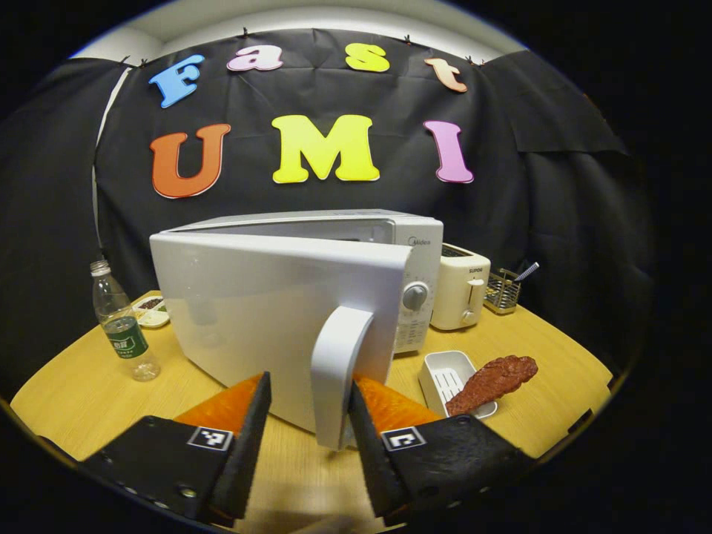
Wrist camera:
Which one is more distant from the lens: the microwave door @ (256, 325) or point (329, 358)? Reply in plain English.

Comparing how far the microwave door @ (256, 325) and point (329, 358) are from the camera, the farther is the microwave door @ (256, 325).

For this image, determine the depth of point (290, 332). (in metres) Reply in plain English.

The estimated depth of point (290, 332) from the camera is 0.146 m.

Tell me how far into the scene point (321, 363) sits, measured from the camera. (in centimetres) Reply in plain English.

Measured from the camera, point (321, 363) is 10.6 cm away.

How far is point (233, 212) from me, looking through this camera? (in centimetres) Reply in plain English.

Point (233, 212) has a depth from the camera of 66.3 cm.

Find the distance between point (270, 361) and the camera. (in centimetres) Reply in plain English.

Along the camera's viewing axis, point (270, 361) is 16.7 cm out.

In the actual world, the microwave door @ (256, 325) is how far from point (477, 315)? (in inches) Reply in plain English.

The direct distance between the microwave door @ (256, 325) and point (477, 315) works out to 17.9 in.

